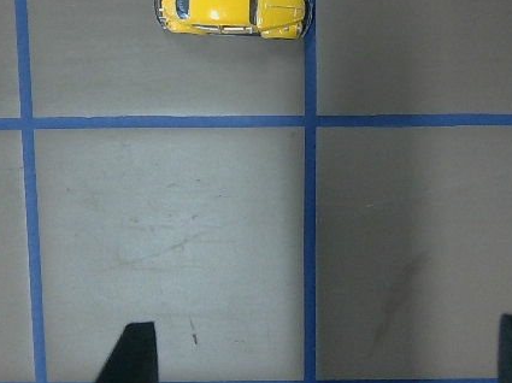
With the gripper as reference, the car located at (200, 4) sits to the left.
The fingertips would draw level with the car located at (200, 4) after a forward move of 28.6 centimetres.
The vertical component of the car located at (200, 4)'s offset from the gripper axis, in the wrist image, is 12.7 centimetres up.
